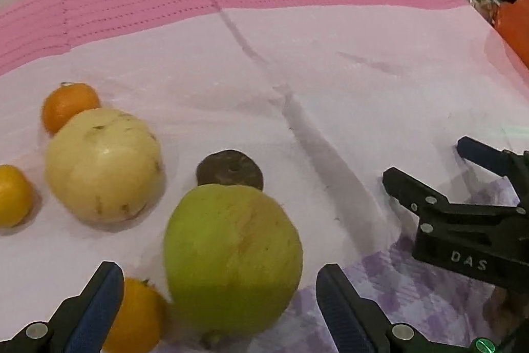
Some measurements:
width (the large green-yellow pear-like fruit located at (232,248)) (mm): 54
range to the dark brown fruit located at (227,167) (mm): 165
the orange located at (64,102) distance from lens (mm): 169
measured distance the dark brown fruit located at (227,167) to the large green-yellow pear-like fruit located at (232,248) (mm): 66
